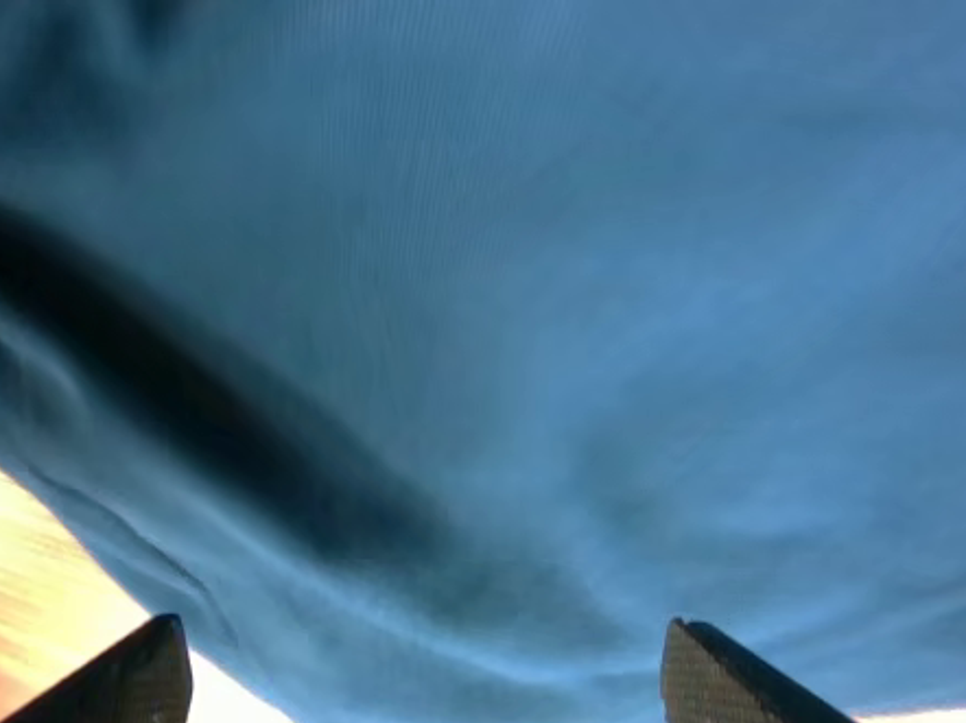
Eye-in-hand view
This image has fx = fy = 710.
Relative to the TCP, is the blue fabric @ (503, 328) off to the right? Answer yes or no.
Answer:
yes
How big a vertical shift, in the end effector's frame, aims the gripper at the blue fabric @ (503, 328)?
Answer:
up by 1.0 in
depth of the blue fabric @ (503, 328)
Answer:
5.4 in
